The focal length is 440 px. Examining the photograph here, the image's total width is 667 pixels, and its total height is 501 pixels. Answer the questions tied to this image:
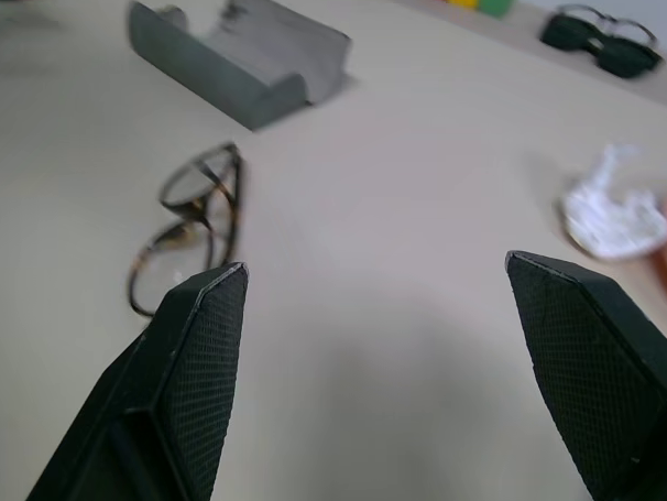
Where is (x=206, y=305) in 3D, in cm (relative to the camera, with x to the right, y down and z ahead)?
(-2.2, 0.9, 7.5)

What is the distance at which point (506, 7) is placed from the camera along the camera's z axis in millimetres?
589

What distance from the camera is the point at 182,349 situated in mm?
64

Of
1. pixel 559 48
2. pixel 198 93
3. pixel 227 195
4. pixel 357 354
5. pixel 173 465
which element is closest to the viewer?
pixel 173 465

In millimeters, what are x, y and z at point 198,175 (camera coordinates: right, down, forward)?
(-80, -45, 261)

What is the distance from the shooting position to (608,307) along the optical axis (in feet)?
0.223

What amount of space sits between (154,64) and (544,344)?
37.0 centimetres

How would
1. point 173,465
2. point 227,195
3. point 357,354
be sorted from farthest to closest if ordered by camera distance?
1. point 227,195
2. point 357,354
3. point 173,465

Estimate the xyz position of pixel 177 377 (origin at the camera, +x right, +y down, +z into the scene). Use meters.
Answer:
(-0.022, 0.018, 0.063)

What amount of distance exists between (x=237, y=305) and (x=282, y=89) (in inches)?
10.22

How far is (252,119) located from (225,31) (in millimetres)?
145

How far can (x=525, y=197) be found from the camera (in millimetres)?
291

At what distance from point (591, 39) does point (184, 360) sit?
24.39 inches

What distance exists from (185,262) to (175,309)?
15.0 cm

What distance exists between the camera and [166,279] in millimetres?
205

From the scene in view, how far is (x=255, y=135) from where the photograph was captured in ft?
0.987

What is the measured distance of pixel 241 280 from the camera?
0.098 metres

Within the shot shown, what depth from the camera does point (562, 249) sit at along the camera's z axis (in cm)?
25.8

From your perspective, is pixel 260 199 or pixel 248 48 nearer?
pixel 260 199

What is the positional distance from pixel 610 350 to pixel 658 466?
16 mm

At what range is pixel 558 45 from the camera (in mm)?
529

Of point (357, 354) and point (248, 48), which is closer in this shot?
point (357, 354)

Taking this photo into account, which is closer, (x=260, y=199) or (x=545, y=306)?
(x=545, y=306)
